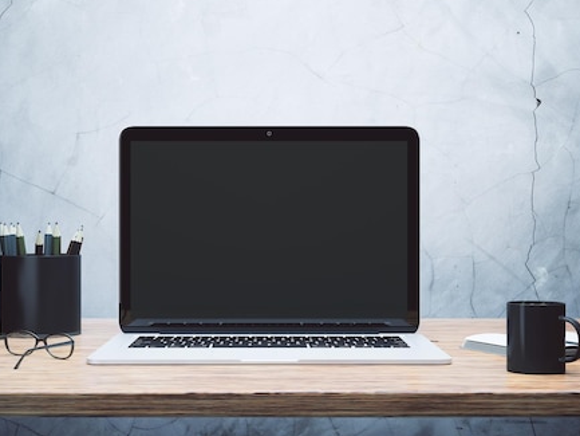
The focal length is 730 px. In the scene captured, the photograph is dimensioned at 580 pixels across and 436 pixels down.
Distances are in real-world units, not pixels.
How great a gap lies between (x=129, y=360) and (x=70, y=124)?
63cm

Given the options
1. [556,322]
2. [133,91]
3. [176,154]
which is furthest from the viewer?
[133,91]

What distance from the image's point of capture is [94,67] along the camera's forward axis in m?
1.40

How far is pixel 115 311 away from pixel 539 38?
97cm

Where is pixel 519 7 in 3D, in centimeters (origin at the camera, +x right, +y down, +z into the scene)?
(44, -40, 141)

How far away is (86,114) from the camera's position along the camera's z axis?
1.40 meters

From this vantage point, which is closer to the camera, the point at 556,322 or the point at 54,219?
the point at 556,322

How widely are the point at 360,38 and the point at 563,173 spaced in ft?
1.55

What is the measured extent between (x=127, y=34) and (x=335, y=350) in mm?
764

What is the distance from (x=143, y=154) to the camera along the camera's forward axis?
118 cm

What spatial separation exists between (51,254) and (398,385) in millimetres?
648

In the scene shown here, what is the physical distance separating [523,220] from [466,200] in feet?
0.39

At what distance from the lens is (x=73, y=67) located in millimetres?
1396

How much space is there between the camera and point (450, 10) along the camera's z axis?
55.5 inches

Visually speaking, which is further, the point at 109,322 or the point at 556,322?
the point at 109,322

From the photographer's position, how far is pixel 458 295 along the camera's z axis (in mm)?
1427

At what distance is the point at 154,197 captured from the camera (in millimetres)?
1183

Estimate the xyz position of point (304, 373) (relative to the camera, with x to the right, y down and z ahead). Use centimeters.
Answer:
(2, 19, 89)

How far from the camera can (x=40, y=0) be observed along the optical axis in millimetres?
1392

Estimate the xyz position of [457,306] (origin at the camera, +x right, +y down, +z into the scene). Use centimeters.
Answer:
(33, 17, 143)

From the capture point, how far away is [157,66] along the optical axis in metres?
1.40

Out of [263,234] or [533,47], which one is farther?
[533,47]

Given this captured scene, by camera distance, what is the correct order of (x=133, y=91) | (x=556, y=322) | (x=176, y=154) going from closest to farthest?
1. (x=556, y=322)
2. (x=176, y=154)
3. (x=133, y=91)
